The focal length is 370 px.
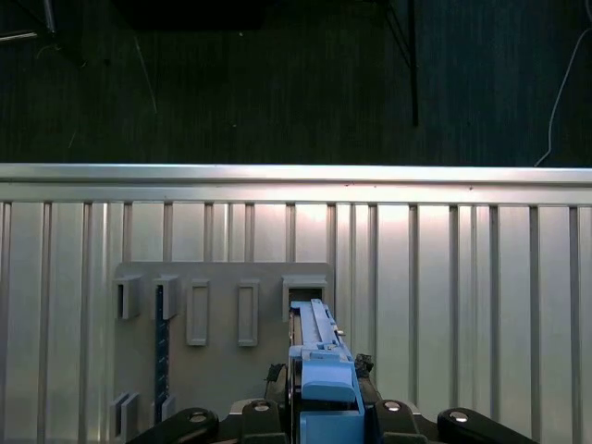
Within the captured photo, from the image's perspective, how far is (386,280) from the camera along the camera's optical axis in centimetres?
35.2

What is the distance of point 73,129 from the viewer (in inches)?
46.74

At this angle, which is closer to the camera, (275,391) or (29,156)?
(275,391)

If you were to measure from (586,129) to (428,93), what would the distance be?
54.2 cm

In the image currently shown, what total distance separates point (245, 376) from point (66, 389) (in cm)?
17.4

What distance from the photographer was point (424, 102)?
1.195m

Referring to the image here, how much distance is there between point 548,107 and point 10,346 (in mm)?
1493

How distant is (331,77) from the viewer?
1192mm

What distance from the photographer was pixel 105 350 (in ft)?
1.138

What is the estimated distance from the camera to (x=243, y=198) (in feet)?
1.157

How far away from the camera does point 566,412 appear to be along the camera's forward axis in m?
0.349

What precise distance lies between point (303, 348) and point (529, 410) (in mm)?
322

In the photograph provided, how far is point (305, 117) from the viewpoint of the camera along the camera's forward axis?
1186mm

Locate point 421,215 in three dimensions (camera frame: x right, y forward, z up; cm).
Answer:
(12.2, 35.5, 1.1)

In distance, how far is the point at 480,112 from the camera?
1.198 metres

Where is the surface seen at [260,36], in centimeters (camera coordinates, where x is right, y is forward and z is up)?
(-11.8, 119.4, 62.3)

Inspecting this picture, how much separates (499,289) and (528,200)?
3.60 inches

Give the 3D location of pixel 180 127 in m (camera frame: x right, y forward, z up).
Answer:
(-0.375, 1.185, 0.322)

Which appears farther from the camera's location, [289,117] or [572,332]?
[289,117]

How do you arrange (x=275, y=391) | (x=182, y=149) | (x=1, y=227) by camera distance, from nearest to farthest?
1. (x=275, y=391)
2. (x=1, y=227)
3. (x=182, y=149)

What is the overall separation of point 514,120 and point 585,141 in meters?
0.248

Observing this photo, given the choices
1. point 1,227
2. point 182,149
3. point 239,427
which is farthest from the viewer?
point 182,149

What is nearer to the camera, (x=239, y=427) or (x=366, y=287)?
(x=239, y=427)
